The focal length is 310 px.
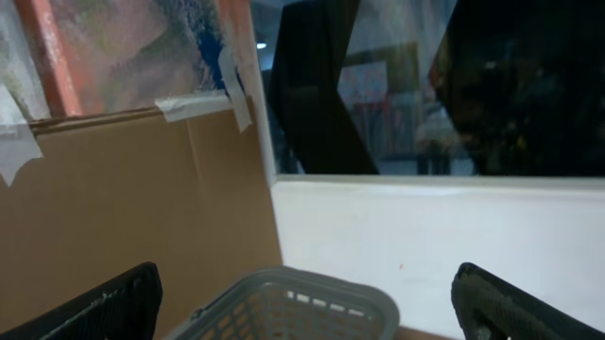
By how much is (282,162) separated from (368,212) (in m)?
0.268

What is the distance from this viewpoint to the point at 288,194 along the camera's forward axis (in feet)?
2.689

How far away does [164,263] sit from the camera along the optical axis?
1.857 feet

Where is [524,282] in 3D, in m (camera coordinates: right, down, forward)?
(0.432, 0.222, 0.597)

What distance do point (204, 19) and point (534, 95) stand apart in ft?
2.140

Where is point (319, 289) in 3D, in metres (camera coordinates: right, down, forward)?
(0.026, 0.201, 0.517)

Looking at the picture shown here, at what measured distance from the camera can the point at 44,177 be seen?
1.374 feet

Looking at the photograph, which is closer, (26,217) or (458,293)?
(458,293)

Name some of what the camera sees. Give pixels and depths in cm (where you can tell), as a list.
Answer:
- white wall (426,227): 66.4 cm
- dark window (379,85)

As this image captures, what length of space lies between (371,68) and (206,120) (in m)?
0.368

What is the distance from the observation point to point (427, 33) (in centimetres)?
58.4

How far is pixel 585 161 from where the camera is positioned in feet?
1.750

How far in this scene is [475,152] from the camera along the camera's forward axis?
60.6 cm

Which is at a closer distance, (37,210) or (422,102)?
(37,210)

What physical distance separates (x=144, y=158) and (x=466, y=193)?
24.03 inches

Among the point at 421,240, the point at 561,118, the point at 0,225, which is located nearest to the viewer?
the point at 0,225

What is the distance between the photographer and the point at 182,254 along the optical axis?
598 mm

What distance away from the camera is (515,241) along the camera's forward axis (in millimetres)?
585
